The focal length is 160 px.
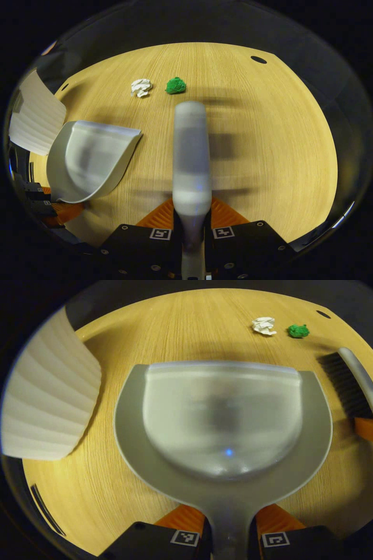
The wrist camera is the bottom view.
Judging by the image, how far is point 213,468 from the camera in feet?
0.453

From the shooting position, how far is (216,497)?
0.107m

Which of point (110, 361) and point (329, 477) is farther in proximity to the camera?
point (110, 361)

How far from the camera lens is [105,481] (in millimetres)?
162

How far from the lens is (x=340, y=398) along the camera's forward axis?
14.4 cm

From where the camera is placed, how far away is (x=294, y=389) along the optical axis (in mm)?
144

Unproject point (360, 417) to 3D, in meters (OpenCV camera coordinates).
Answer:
(0.246, -0.014, 0.112)

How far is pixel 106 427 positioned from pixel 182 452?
11.1 cm

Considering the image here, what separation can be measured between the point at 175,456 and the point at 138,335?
0.253 m

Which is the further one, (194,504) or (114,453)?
(114,453)

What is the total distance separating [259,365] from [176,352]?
0.119m

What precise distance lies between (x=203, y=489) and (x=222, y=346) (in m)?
0.210

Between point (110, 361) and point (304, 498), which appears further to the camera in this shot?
point (110, 361)

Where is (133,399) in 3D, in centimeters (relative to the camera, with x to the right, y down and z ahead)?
(-5.9, -2.6, 16.0)

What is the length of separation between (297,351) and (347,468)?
0.226 meters

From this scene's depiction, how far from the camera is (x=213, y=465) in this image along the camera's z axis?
0.139 metres

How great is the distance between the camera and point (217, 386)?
161 millimetres

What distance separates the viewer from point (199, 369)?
16.4 centimetres

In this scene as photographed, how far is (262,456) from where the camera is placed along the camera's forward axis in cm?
13.3

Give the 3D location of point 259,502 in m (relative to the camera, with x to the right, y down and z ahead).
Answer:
(0.051, 0.071, 0.089)

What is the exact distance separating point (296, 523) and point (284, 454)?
0.281 feet
